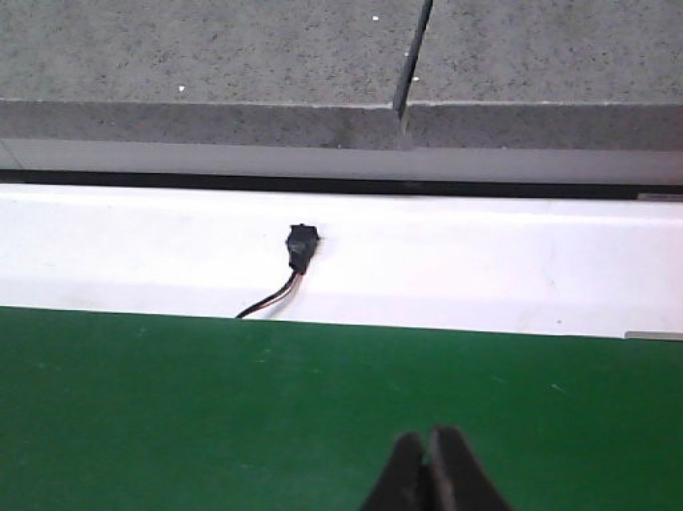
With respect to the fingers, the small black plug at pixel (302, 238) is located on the left.
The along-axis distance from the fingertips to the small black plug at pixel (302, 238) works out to 15.4 in.
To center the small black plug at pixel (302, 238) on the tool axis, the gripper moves 3.8 in left and 2.3 in down.
